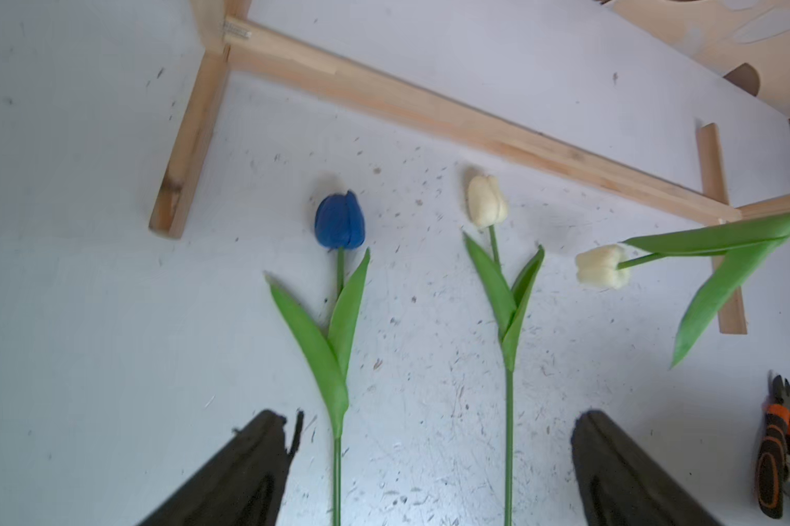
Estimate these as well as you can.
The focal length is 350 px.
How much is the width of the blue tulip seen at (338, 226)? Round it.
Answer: 4 cm
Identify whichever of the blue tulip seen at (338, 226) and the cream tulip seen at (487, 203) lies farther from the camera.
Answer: the cream tulip
